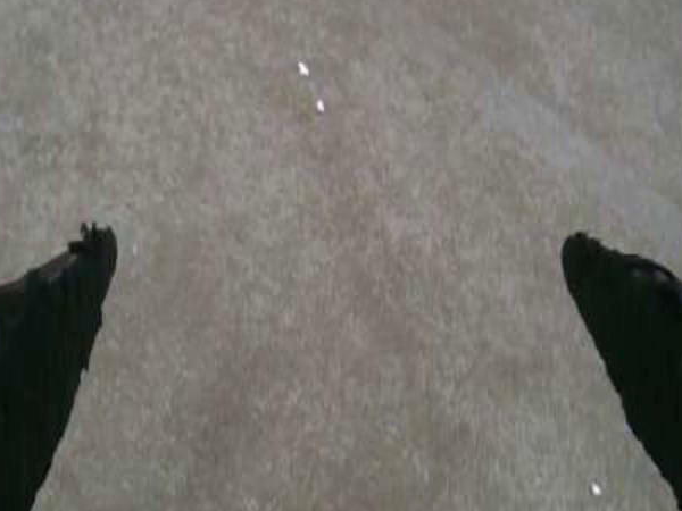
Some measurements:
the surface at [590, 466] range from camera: 13.1 in
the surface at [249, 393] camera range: 11.3 in
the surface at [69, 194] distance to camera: 12.0 in
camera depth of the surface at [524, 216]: 16.3 in
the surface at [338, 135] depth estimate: 15.4 in
